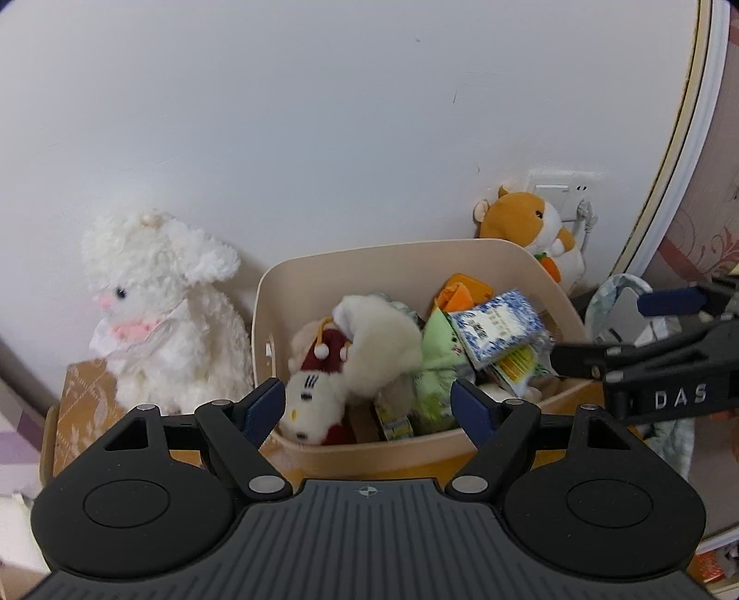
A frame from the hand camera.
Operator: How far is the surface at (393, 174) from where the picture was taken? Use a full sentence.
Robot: The distance between the camera and the surface at (393, 174) comes out to 34.5cm.
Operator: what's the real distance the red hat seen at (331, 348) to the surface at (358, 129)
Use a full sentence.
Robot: The distance of the red hat seen at (331, 348) from the surface at (358, 129) is about 20.2cm.
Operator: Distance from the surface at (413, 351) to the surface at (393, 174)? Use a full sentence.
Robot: From the surface at (393, 174) to the surface at (413, 351) it is 19.0cm.
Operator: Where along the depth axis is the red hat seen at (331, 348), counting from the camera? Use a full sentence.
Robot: The red hat seen at (331, 348) lies at roughly 28.3cm from the camera.
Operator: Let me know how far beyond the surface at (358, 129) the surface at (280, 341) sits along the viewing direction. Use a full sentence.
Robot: The depth of the surface at (280, 341) exceeds that of the surface at (358, 129) by 5.3cm.
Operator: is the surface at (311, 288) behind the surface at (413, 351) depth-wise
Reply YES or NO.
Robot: YES
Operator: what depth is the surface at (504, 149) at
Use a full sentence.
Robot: Relative to the camera, the surface at (504, 149) sits at a depth of 35.7cm.
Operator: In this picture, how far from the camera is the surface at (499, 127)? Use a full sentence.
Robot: The surface at (499, 127) appears at a camera distance of 33.4cm.
